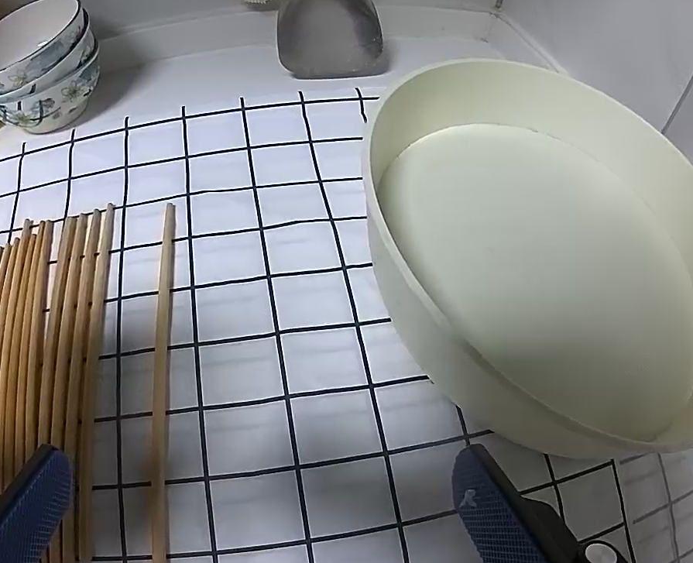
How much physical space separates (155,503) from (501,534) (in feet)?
0.617

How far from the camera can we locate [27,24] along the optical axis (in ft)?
1.036

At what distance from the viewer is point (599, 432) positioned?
6.89 inches

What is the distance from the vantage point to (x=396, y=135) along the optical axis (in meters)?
0.312

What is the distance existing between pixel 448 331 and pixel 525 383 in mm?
84

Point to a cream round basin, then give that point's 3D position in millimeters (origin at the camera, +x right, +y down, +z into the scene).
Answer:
(554,266), at (137, -13, 292)

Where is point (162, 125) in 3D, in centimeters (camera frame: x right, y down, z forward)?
(-14.0, -12.7, 34.3)

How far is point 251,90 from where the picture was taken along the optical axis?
0.403 m

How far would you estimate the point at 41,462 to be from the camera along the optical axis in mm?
86

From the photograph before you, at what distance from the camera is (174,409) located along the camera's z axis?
238 millimetres

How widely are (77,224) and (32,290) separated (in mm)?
60

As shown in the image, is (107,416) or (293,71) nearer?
(107,416)

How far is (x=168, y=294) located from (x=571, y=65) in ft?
1.411

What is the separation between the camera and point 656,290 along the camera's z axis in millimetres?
295

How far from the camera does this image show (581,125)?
35.1cm

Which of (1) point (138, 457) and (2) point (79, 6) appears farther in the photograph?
(2) point (79, 6)

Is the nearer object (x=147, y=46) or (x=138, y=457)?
(x=138, y=457)

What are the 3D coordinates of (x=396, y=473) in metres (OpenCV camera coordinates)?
(0.029, 0.099, 0.234)
